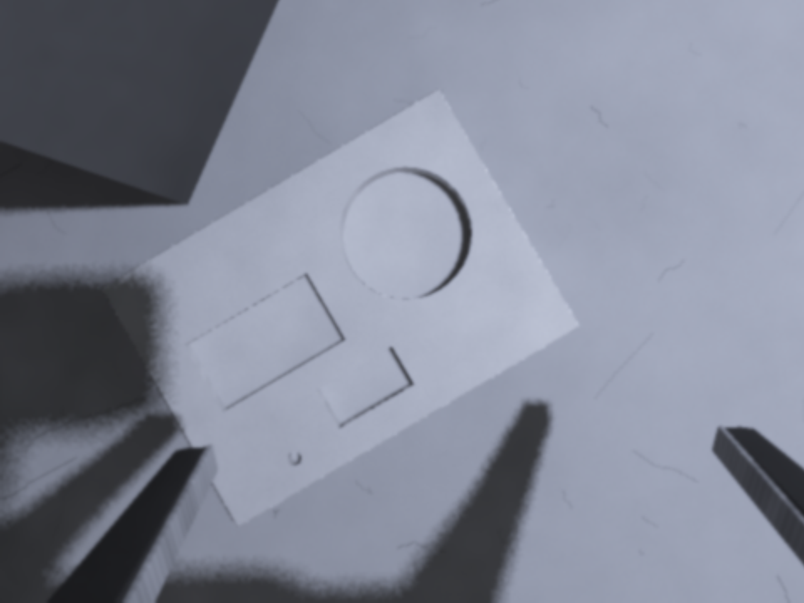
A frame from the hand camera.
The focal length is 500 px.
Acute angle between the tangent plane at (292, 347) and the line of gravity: 90 degrees
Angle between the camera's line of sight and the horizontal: 86 degrees
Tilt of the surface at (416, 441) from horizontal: 0 degrees
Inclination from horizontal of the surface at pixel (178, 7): 90 degrees
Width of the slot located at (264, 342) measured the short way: 1 inch
